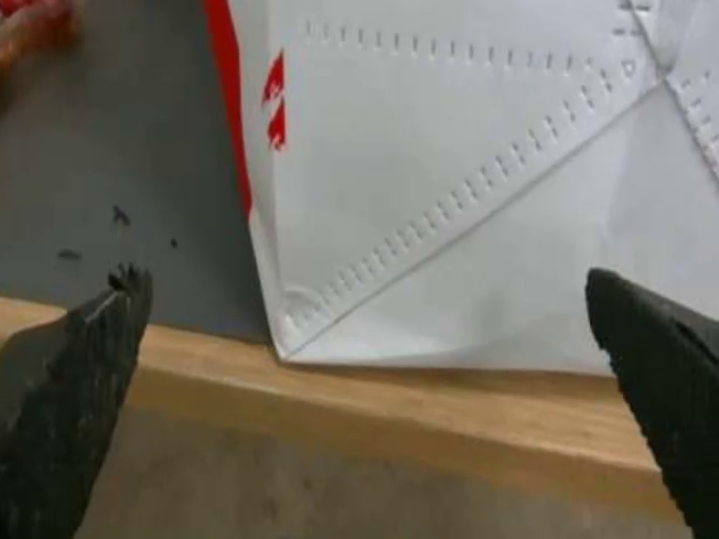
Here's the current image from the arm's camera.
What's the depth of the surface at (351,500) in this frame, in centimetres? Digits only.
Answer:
103.4
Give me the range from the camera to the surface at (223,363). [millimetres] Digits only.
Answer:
214
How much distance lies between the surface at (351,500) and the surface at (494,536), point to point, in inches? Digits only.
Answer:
10.8
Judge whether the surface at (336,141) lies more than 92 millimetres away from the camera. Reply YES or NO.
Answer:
YES
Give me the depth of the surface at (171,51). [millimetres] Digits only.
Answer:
340
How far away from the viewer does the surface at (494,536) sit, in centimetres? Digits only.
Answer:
101.1
